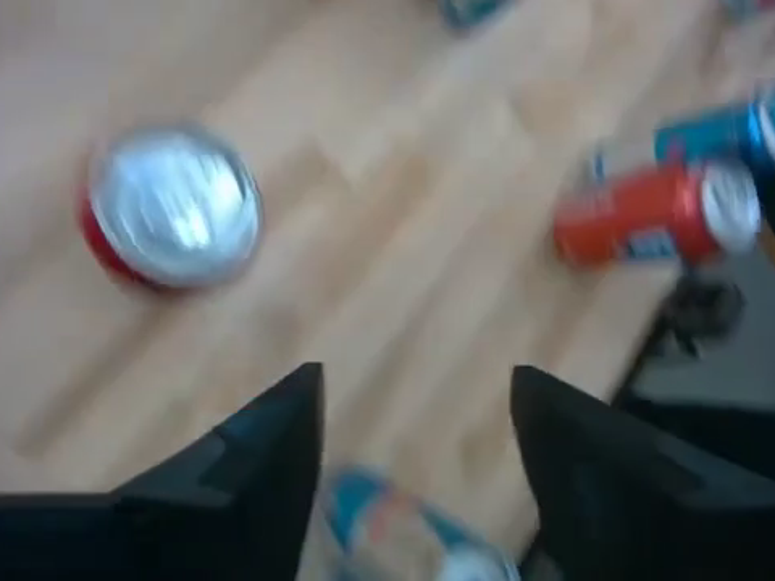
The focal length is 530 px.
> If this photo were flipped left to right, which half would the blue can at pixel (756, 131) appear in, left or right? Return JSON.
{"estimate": "left"}
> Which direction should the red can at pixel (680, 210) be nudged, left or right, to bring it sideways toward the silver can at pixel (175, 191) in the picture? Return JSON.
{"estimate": "left"}
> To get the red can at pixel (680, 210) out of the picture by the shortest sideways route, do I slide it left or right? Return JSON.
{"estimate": "right"}
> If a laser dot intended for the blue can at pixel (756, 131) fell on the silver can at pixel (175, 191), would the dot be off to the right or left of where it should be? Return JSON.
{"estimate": "left"}
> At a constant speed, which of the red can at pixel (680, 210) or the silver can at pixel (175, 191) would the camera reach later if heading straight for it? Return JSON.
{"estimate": "the red can"}
